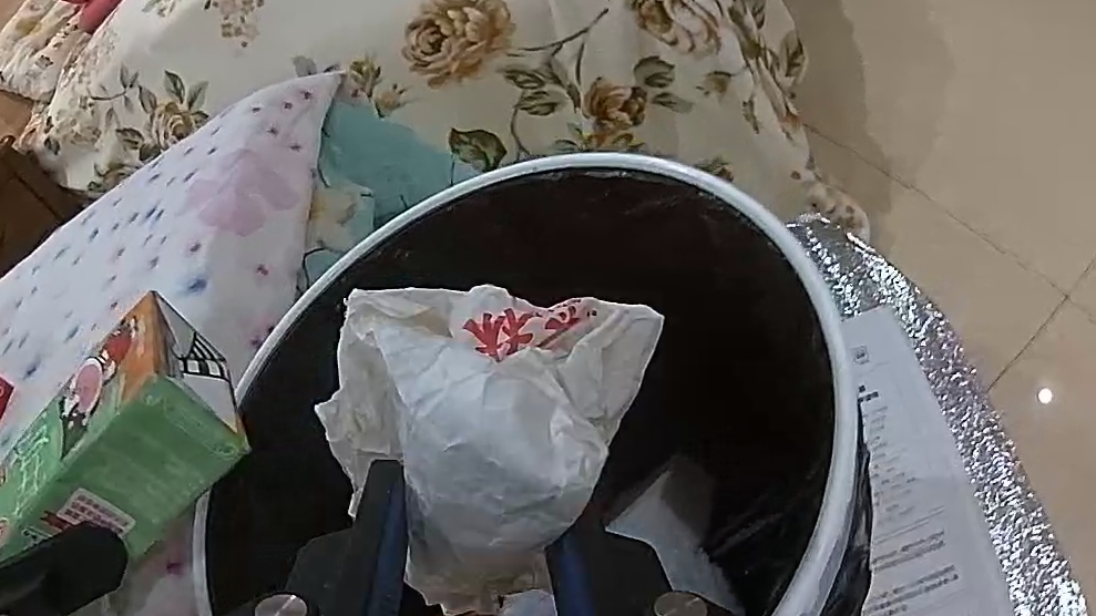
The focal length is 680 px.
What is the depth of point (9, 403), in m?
0.304
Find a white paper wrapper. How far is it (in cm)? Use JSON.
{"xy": [495, 402], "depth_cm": 10.0}
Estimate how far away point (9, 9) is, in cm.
141.9
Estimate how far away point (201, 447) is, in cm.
15.0
